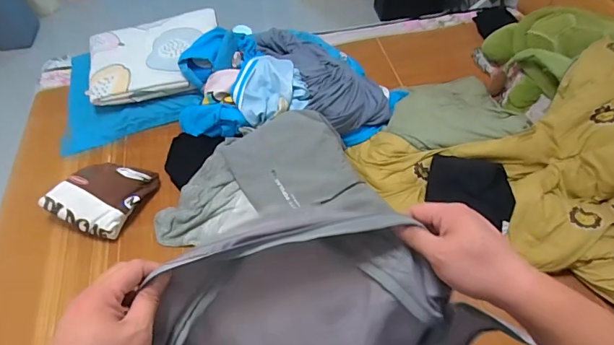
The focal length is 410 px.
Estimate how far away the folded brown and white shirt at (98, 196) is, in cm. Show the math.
Edges: (45, 194), (155, 193)
True span ≈ 33.1 cm
Span in the image = √((155 − 45)² + (194 − 193)²) = 110 px
Depth = focal length × true span / span in the image = 410 × 33.1 / 110 = 123.4 cm
